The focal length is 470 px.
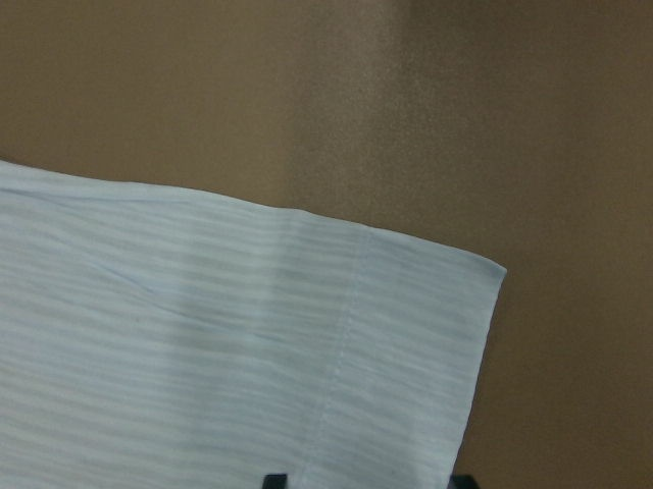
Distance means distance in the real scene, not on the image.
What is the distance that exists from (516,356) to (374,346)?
0.05m

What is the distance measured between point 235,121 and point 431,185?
0.255 feet

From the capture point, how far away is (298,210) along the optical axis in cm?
17.4

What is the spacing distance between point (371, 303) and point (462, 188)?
5.4cm

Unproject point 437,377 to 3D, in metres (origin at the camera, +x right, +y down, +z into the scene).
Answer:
(0.038, 0.047, 0.165)

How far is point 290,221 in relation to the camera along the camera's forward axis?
0.17 metres

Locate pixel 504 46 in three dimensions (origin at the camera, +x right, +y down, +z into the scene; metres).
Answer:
(0.069, -0.077, 0.184)

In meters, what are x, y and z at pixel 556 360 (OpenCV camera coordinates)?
(0.081, 0.042, 0.167)

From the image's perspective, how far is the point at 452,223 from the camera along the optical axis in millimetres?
174

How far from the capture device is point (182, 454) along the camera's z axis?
161 millimetres

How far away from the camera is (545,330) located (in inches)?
6.63

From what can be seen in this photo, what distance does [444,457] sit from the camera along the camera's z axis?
0.16 metres

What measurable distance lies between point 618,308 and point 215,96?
168 mm

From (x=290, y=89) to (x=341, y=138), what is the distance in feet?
0.09

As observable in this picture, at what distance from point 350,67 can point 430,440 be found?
5.50 inches

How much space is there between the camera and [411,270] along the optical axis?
0.17 metres

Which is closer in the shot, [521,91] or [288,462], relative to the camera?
[288,462]

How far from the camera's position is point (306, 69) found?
0.18 m

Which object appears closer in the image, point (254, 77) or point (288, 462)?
point (288, 462)

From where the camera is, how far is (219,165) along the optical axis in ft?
0.58
